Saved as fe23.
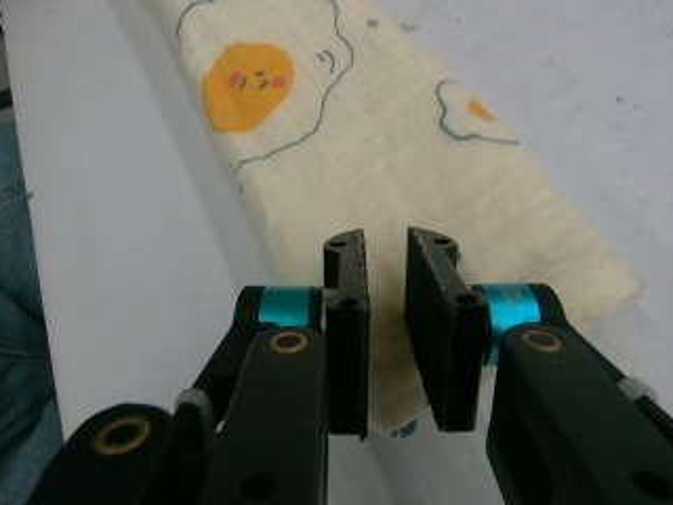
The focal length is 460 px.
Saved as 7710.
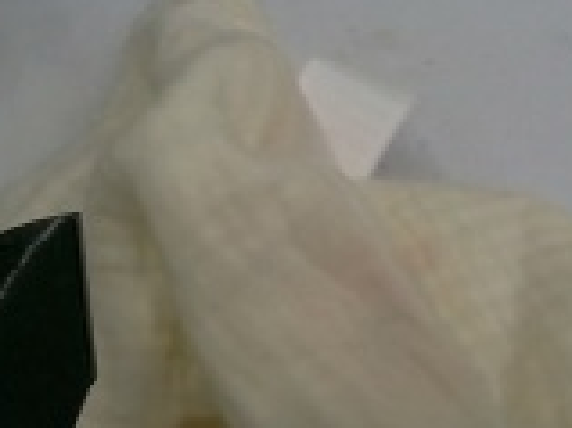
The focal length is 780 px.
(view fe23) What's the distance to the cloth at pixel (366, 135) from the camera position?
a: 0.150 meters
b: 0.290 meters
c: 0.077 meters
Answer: a
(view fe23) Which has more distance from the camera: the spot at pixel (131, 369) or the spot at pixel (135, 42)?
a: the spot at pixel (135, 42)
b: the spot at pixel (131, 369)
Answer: a
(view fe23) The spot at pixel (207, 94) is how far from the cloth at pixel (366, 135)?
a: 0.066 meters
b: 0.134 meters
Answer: a
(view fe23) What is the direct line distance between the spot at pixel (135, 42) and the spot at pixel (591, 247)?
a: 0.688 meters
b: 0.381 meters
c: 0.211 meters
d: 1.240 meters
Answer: c
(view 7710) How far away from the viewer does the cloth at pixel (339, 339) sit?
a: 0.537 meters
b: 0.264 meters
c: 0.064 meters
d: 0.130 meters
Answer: d
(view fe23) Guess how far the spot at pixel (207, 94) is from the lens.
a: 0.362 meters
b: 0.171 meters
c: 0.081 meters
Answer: b
